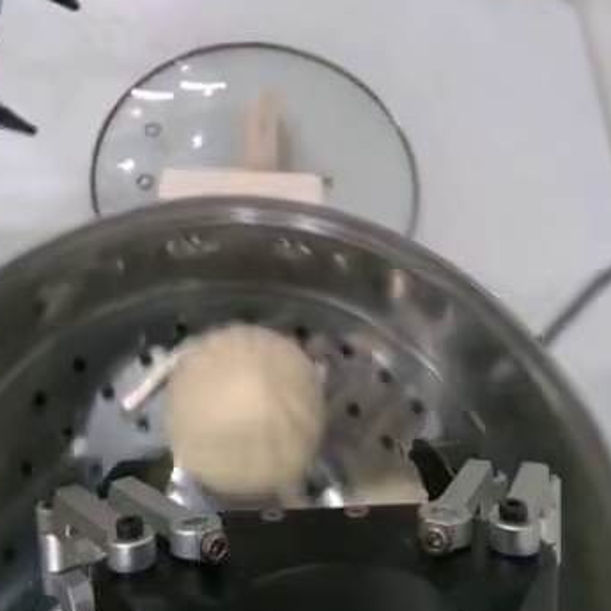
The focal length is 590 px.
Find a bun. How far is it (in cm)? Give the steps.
Location: (248, 409)
Edge pixels: (245, 324), (245, 494)
Size in pixels = 494 - 324 = 170 px
Physical size: about 7.4 cm
Depth = focal length * physical size / size in pixels = 590 * 7.4 / 170 = 25.7 cm
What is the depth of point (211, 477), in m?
0.243
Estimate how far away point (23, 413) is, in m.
0.268
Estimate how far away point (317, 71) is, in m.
0.538
